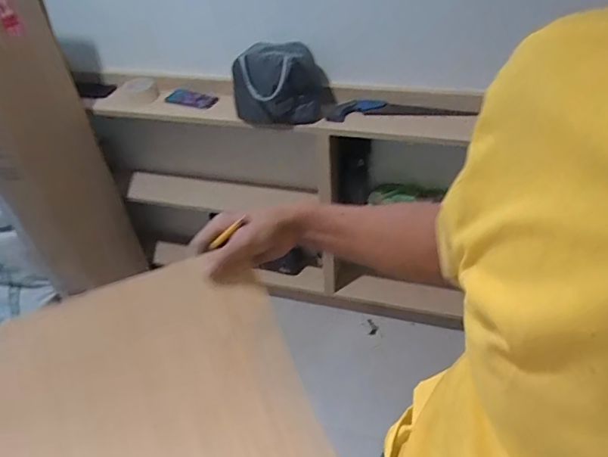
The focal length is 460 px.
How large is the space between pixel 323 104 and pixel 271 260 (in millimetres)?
767

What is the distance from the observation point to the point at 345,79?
1.23 metres

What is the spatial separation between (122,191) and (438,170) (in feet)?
3.54

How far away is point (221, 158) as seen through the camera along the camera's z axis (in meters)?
1.46

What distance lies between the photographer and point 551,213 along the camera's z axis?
8.82 inches

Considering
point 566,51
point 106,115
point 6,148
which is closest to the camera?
point 566,51

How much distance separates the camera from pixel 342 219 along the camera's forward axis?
0.54 metres

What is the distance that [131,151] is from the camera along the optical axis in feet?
4.97

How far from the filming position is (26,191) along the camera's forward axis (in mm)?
1340

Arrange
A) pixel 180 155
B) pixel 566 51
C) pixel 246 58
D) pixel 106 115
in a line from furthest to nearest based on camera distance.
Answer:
pixel 180 155 → pixel 106 115 → pixel 246 58 → pixel 566 51

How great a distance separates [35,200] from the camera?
1.38 m

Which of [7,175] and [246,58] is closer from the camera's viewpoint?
[246,58]

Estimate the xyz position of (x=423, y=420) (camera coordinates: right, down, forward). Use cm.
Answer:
(12.1, 19.3, 46.1)

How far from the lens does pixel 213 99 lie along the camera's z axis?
1341mm

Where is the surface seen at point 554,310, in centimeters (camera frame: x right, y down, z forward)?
(12.0, 3.9, 21.9)

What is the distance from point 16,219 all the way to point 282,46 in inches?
38.64

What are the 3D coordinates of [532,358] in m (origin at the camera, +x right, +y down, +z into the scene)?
(0.119, 0.068, 0.239)

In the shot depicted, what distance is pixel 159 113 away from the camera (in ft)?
4.43

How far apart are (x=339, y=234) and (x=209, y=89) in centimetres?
98.6

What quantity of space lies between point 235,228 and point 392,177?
94.9 centimetres

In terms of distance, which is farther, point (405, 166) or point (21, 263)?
point (21, 263)

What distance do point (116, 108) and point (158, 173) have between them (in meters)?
0.33

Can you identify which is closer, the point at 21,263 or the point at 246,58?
the point at 246,58
